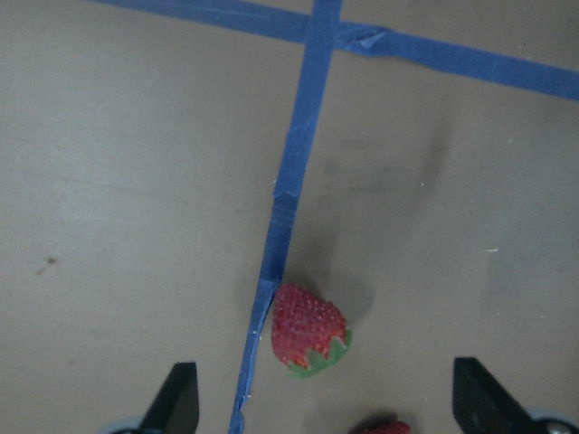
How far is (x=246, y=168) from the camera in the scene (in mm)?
168

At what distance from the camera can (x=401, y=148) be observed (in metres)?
0.165

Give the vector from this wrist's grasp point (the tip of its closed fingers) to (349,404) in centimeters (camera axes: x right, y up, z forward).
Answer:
(1.7, -3.5, 4.8)

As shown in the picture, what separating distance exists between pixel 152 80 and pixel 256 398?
0.503 ft

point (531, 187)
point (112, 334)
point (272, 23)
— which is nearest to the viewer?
point (272, 23)

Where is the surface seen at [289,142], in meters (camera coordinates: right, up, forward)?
(-0.001, 0.030, 0.164)

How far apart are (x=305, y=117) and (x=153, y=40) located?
0.062 meters

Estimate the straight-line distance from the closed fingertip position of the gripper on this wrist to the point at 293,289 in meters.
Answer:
0.034

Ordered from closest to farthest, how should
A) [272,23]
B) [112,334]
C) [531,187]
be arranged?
[272,23] < [531,187] < [112,334]

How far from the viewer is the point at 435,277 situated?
18.5 cm

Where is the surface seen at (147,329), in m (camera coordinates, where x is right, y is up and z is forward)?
(-0.066, -0.051, 0.193)

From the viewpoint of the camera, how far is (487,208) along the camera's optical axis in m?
0.174

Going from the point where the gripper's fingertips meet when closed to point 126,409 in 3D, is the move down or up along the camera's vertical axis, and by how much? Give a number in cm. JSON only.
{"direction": "down", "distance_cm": 3.7}

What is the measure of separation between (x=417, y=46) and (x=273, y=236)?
3.61 inches

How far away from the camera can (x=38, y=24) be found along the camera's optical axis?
0.490 ft

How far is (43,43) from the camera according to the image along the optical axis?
152 millimetres

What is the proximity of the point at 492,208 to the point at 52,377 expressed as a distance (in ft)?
0.710

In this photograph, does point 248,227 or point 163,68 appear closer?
point 163,68

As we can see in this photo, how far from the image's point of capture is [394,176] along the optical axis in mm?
169

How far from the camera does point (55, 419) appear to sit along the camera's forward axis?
0.692ft

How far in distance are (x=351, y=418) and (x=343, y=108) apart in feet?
0.500

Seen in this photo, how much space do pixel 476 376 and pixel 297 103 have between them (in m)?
0.112

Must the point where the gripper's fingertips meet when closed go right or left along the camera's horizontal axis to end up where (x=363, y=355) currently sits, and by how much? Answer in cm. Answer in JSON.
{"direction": "right", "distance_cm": 2.2}

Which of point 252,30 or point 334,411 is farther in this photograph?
point 334,411

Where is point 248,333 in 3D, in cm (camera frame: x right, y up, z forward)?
(-2.0, -5.3, 19.4)

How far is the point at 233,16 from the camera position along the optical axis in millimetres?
149

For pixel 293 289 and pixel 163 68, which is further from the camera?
pixel 293 289
